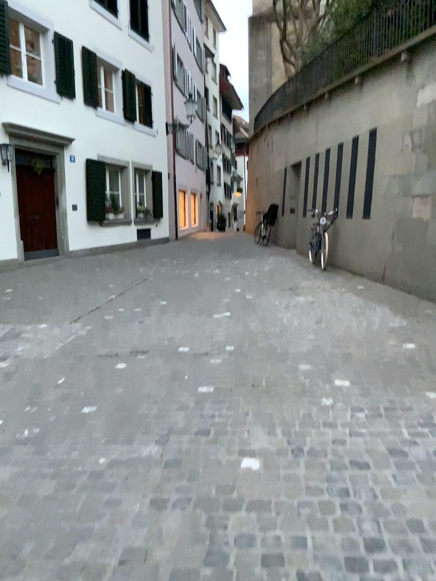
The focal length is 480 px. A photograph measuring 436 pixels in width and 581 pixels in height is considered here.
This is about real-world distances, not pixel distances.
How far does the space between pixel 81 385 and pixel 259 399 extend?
4.56 feet

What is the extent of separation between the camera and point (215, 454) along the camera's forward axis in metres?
2.56

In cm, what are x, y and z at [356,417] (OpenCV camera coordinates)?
(85, 82, 296)

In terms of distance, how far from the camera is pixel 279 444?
104 inches

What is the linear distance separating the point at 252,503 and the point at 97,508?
26.8 inches

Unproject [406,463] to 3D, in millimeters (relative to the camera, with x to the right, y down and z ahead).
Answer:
(949, 897, 2418)

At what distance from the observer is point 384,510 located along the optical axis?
2039 millimetres

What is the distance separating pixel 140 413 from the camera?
10.3 ft

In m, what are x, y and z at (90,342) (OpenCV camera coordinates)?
(-1.28, 0.60, 4.90)

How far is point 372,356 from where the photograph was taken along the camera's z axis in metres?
4.13

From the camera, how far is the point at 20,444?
9.14 ft

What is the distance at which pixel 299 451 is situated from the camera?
101 inches

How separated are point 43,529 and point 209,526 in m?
0.69

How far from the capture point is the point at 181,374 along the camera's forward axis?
12.7 ft

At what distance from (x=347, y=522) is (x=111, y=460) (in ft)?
4.03

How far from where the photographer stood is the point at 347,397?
328 cm
